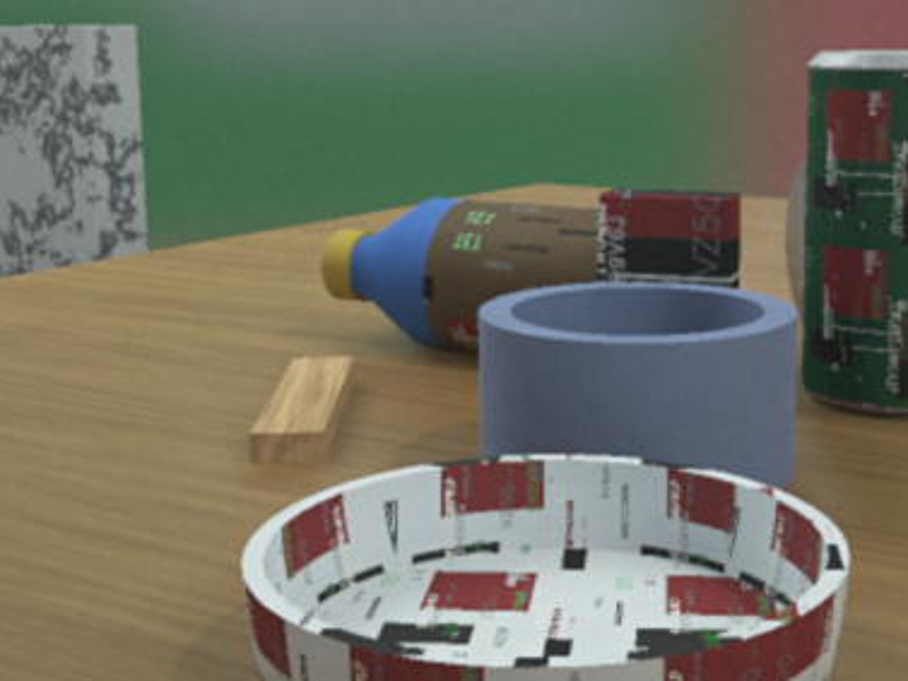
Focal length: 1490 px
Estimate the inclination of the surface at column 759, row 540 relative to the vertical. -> 8°.
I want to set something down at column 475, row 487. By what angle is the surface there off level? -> 85°.
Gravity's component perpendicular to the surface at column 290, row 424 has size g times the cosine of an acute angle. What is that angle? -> 2°.
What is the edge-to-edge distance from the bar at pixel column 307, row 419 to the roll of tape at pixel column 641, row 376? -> 0.049 meters.
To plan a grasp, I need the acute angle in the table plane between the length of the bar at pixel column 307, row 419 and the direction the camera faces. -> 2°.
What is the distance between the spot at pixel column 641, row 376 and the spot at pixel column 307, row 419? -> 0.125 meters.
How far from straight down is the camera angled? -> 78°.
